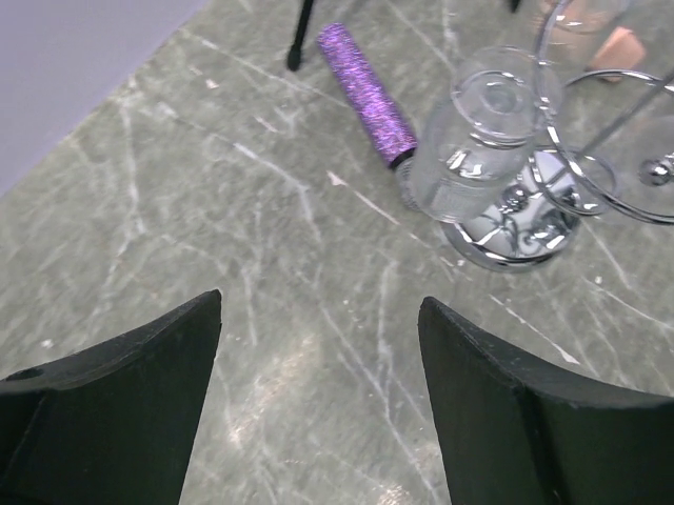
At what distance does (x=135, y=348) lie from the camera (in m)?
0.09

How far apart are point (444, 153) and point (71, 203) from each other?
0.42 meters

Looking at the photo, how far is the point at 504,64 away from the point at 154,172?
15.36 inches

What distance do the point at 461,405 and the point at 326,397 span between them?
329 millimetres

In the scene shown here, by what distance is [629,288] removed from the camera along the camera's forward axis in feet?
1.38

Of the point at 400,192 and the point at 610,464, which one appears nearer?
the point at 610,464

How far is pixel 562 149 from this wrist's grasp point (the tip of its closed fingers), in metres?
0.16

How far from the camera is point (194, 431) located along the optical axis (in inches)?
4.77

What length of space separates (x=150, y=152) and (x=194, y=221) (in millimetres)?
104

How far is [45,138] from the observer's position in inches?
18.61

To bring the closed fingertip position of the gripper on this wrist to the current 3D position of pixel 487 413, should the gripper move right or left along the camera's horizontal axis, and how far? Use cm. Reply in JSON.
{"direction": "right", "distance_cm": 3.6}

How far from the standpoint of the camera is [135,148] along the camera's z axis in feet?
1.56

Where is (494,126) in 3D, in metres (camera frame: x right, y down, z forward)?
(0.081, -0.066, 0.210)

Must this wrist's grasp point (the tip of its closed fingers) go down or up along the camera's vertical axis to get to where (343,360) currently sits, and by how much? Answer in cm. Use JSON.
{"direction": "down", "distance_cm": 8.8}

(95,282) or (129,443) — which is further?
(95,282)

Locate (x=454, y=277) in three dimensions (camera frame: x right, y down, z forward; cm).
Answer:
(12.4, 2.3, 43.1)

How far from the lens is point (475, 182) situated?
249 millimetres

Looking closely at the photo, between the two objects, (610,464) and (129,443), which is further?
(129,443)

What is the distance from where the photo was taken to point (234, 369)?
417 mm

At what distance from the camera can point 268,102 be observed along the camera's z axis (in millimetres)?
485

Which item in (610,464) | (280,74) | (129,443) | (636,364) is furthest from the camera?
(280,74)

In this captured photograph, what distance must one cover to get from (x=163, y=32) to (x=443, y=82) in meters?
0.35

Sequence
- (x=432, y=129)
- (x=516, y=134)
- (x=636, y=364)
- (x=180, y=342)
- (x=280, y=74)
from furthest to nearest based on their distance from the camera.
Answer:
(x=280, y=74), (x=636, y=364), (x=432, y=129), (x=516, y=134), (x=180, y=342)

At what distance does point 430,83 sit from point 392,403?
14.24 inches

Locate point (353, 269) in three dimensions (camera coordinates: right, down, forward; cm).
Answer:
(1.9, 1.5, 43.6)

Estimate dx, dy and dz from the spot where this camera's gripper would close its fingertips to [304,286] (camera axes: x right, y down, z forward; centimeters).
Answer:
(-2.6, 1.5, 28.5)

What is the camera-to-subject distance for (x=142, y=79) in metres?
0.50
